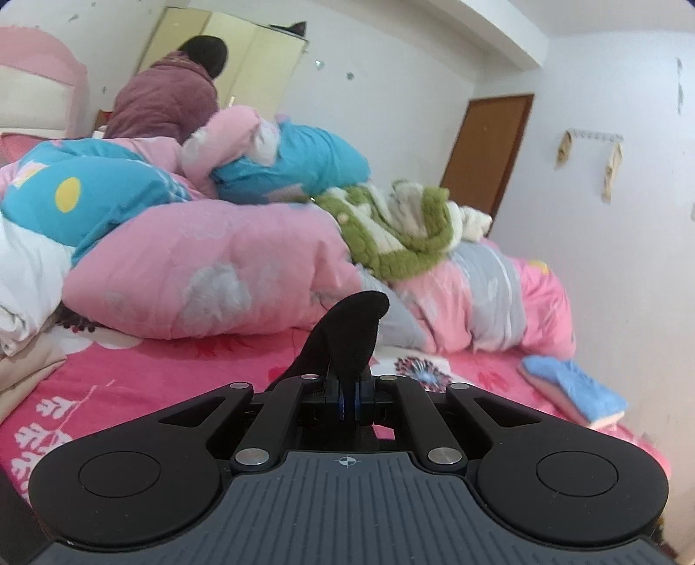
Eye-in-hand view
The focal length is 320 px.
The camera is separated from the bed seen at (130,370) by 32.6 cm.
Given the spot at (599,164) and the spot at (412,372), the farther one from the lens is the spot at (599,164).
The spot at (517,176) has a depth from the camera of 196.3 cm.
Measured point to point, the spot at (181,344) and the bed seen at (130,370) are 10.0 cm apart.
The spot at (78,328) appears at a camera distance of 33.2 cm.
